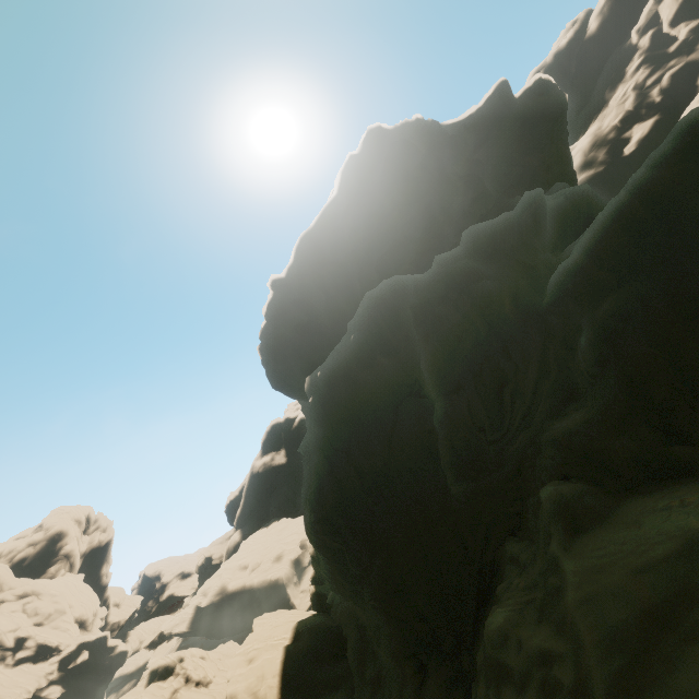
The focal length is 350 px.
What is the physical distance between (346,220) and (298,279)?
9665mm

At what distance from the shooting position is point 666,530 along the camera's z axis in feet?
32.0

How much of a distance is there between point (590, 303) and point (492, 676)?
44.0ft

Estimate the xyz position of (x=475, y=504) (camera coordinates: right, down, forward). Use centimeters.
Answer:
(625, 766, 1733)

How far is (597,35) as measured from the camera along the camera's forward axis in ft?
254

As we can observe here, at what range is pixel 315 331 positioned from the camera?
139 feet

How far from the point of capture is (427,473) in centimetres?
1780

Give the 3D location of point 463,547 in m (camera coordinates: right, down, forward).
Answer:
(5.79, 10.05, 17.72)

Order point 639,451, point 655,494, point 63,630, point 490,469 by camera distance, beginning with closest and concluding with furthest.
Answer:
point 655,494, point 639,451, point 490,469, point 63,630

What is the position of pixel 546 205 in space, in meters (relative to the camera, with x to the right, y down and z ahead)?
(12.84, -9.36, 22.77)

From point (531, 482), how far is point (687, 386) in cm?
691

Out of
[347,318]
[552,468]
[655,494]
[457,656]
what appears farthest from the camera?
[347,318]

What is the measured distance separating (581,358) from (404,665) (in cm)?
1699

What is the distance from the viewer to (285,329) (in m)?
45.3

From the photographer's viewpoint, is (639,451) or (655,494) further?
(639,451)

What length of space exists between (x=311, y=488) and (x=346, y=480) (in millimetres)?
1959

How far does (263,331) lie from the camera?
4869 centimetres

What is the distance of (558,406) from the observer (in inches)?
678

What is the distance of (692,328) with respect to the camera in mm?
11906

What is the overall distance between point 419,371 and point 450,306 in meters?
3.88

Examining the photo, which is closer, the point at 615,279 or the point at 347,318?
the point at 615,279

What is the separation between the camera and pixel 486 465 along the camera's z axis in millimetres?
15586

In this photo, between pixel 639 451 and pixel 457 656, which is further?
pixel 457 656
